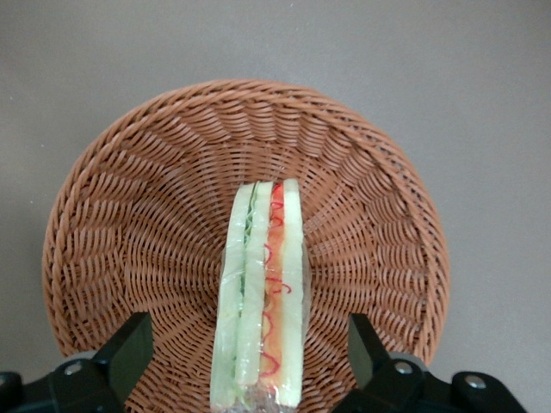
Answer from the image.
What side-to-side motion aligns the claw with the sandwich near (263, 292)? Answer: 4 mm to the right
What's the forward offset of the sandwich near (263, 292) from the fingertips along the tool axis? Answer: approx. 33 mm
